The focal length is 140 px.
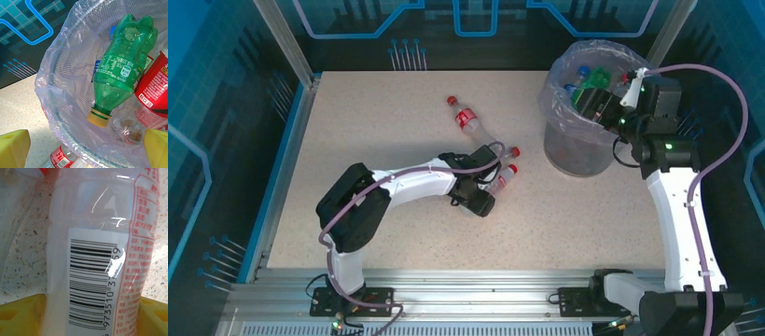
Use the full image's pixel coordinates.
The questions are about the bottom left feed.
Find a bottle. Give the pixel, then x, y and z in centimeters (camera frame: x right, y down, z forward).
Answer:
(93, 273), at (0.4, 0.9, 5.7)

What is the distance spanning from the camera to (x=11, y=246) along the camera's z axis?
0.340 feet

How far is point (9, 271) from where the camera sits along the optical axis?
0.354 feet

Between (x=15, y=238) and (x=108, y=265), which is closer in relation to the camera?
(x=108, y=265)

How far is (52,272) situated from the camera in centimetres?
6.7

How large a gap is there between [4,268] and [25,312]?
56 millimetres

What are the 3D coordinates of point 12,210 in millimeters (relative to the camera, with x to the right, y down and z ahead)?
(-52, -30, 98)

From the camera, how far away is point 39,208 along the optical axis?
9.9cm

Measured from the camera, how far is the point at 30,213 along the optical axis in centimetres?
9.9

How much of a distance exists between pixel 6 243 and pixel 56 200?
6.3 cm

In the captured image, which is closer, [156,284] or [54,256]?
[54,256]

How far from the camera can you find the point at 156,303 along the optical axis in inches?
2.95

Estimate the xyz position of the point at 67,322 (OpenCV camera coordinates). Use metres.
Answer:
(-0.008, 0.034, 0.065)

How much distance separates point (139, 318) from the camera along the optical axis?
0.239 ft

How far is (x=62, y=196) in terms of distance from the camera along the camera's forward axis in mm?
61

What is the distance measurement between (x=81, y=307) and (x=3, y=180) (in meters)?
0.098
